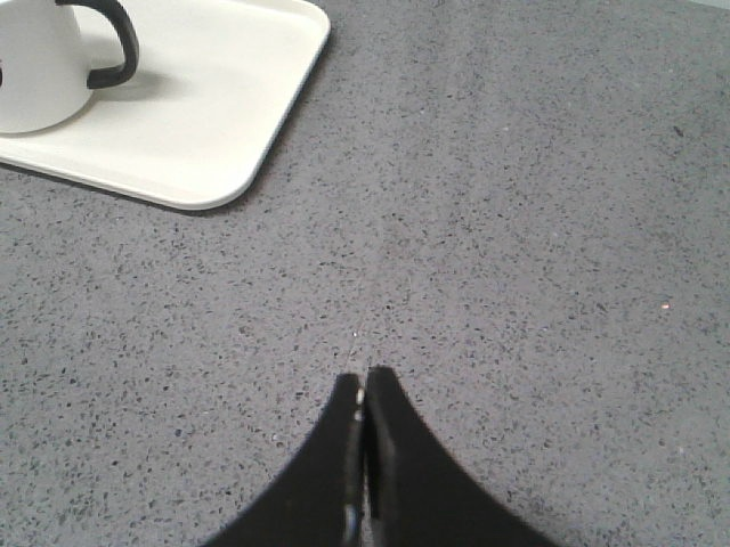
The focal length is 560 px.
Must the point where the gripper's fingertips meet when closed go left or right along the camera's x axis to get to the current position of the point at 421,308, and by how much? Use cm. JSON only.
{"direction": "right", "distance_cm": 2.9}

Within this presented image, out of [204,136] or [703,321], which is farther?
[204,136]

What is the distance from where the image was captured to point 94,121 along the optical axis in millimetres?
369

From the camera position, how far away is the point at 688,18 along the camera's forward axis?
1.596 feet

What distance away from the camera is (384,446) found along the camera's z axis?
8.4 cm

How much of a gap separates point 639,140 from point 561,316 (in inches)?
6.48

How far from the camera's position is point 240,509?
239 millimetres

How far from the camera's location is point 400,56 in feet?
1.413

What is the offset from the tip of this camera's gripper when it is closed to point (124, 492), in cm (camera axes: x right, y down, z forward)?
(-10.3, 6.7, 12.4)

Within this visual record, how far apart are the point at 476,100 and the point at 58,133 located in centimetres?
28.1

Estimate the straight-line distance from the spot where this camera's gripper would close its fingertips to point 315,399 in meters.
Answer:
0.158

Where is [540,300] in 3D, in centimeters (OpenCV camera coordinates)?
(9.8, 2.2, 30.8)

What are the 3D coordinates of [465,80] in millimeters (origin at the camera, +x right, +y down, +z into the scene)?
(77, -134, 418)

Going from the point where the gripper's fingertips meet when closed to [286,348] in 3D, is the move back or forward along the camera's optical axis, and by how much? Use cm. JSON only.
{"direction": "forward", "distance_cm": 16.7}

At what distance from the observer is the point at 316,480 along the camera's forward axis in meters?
0.075

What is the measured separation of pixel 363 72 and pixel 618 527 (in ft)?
1.070

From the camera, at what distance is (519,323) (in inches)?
11.78

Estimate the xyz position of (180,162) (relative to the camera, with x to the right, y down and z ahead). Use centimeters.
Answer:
(-11.3, -6.1, 35.2)

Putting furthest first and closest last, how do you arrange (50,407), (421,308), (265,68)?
(265,68) → (421,308) → (50,407)

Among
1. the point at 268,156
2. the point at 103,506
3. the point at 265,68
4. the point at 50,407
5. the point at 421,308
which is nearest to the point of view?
the point at 103,506

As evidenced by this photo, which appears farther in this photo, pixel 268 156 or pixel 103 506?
pixel 268 156

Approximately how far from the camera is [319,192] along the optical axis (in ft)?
1.134

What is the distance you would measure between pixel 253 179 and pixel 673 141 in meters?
0.287

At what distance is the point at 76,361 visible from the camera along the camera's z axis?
27.3 centimetres

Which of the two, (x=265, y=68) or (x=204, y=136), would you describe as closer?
(x=204, y=136)

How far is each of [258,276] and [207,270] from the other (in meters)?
0.028

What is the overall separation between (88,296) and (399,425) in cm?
25.3
